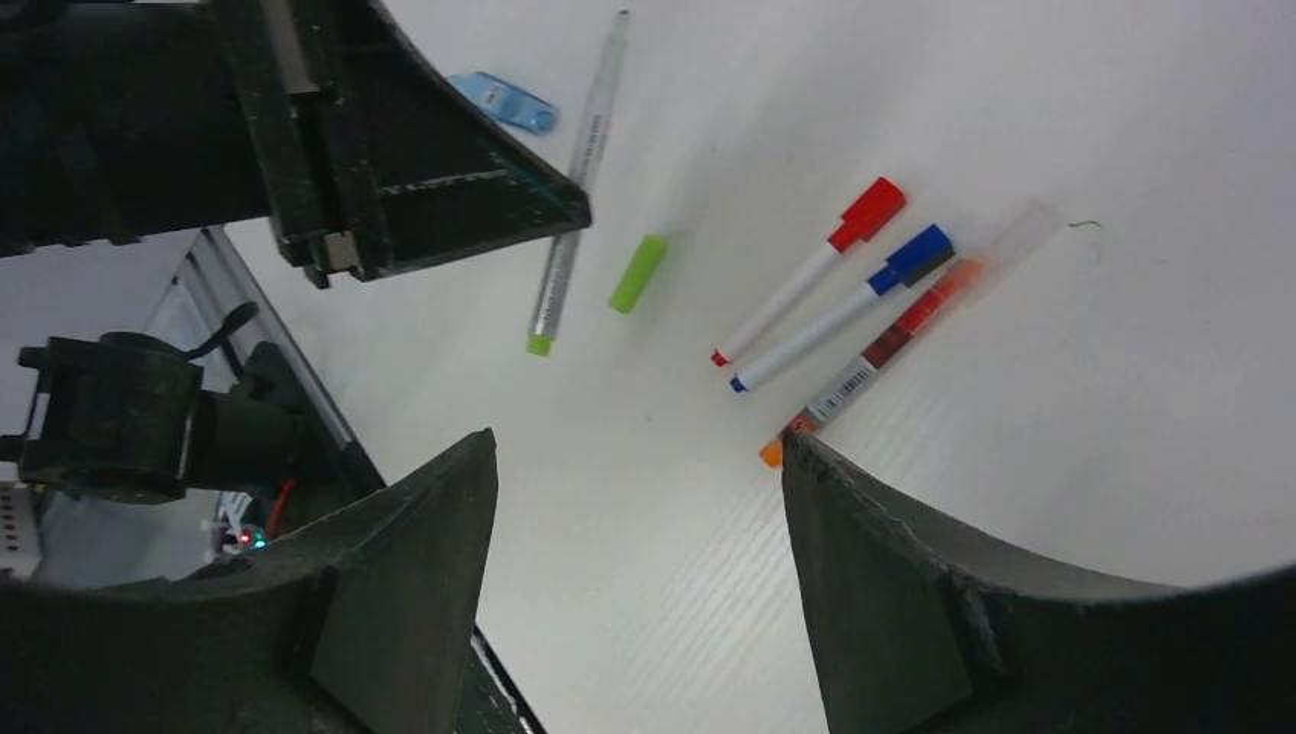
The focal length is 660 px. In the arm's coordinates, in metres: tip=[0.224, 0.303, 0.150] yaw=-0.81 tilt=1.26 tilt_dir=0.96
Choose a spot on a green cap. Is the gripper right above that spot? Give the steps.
Green cap: at (638, 272)
Spot straight below the gripper: (828, 504)
Gap right in the picture ≈ -0.083 m
Gap up in the picture ≈ 0.117 m
Picture right, in the arm's axes = (cos(yaw), sin(yaw)) = (cos(-0.81), sin(-0.81)) = (0.689, -0.724)
Picture up, in the arm's axes = (-sin(yaw), cos(yaw)) = (0.724, 0.689)
Move = gap right · picture right + gap up · picture up = -0.083 · (0.689, -0.724) + 0.117 · (0.724, 0.689) = (0.028, 0.141) m
New position = tip + move = (0.224, 0.303) + (0.028, 0.141) = (0.252, 0.444) m
Length of the move = √(0.028² + 0.141²) = 0.144 m
Lined up (within 0.02 m)? 0.144 ≥ 0.02, so no
